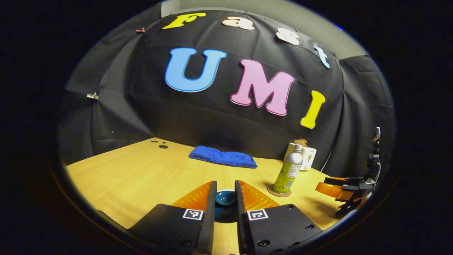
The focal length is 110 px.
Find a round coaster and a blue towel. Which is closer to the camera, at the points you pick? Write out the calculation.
Round coaster: pixel (286, 194), depth ~ 29.1 cm
Blue towel: pixel (222, 157), depth ~ 58.9 cm
Comparison: 29.1 < 58.9
Closer to the camera: round coaster
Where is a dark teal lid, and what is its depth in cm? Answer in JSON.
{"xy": [225, 197], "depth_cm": 11.2}
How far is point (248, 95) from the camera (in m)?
0.64
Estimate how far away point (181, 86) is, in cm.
57.1
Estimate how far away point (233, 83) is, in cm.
62.0
